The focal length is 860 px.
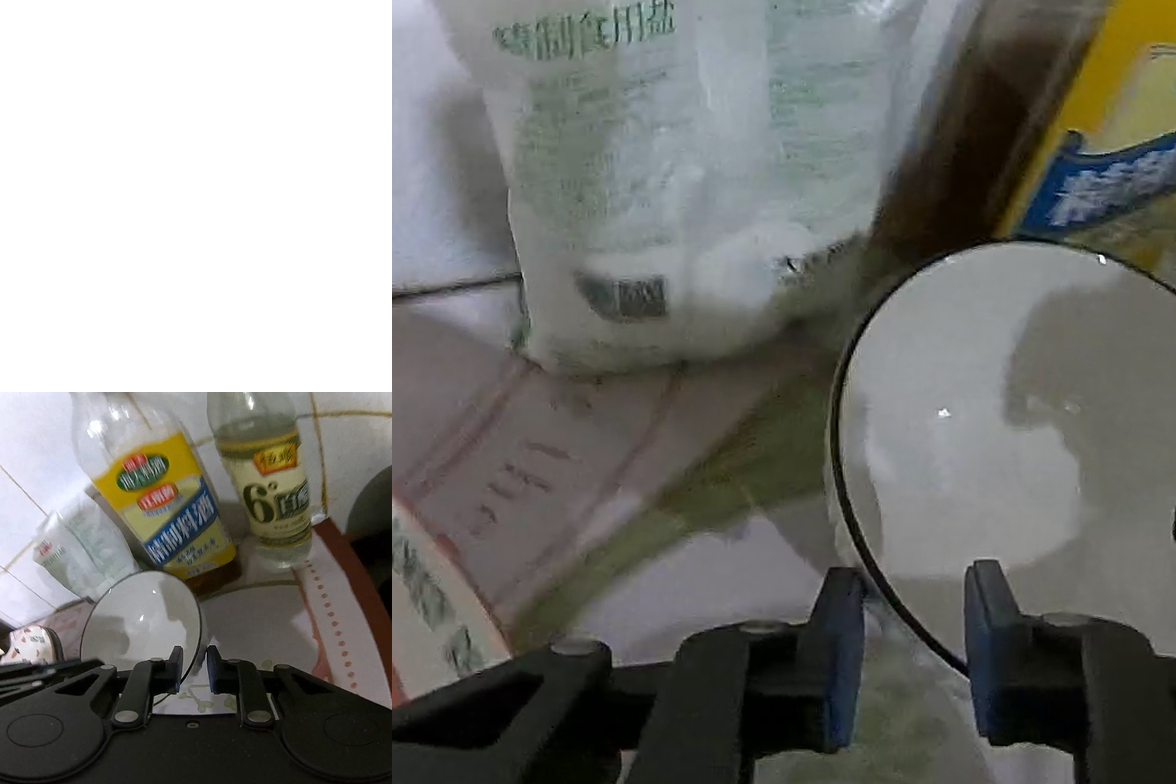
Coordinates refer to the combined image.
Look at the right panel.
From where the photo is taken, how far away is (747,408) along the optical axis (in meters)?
0.248

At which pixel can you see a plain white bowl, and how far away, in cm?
(1061, 421), 21.6 cm

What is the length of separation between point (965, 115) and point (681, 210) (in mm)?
99

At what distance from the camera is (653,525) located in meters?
0.224

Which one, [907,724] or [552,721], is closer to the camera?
[552,721]

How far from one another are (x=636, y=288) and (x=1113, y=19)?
131 millimetres

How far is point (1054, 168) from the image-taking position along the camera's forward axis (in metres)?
0.212

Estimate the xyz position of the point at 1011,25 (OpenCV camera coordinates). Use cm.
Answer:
(6.0, -10.2, 21.6)

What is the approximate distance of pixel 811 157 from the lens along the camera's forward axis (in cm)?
21.1

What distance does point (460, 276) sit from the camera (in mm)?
258

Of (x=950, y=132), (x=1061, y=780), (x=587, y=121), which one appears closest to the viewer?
(x=587, y=121)

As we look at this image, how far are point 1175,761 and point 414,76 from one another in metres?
0.217

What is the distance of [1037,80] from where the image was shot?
0.211m

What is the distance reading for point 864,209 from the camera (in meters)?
0.230

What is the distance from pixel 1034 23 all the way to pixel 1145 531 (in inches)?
5.39

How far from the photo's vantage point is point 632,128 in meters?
0.182

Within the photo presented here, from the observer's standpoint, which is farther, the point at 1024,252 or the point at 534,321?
the point at 534,321

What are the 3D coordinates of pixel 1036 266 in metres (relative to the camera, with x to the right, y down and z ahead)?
(0.064, -0.032, 0.211)
